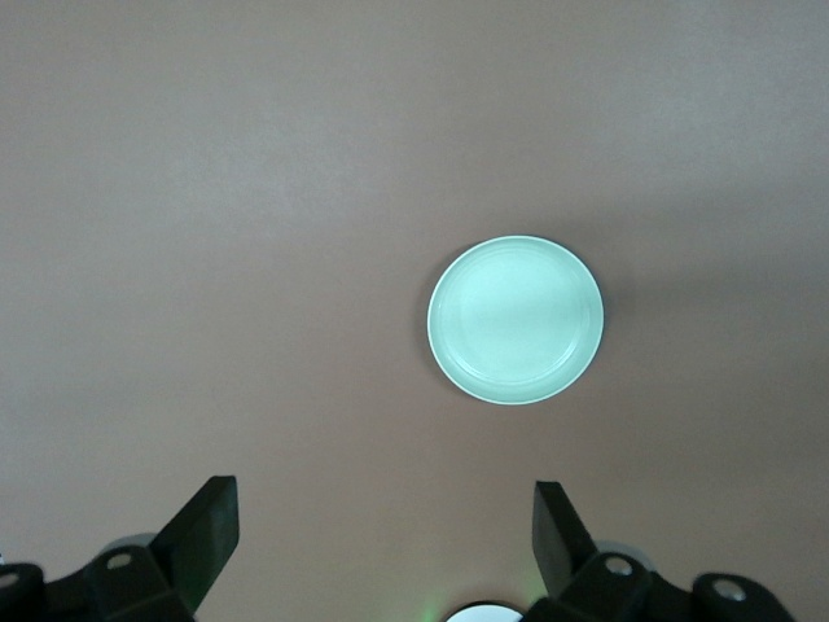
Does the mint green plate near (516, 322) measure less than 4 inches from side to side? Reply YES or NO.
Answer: NO.
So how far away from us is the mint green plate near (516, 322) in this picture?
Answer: ~0.593 meters.
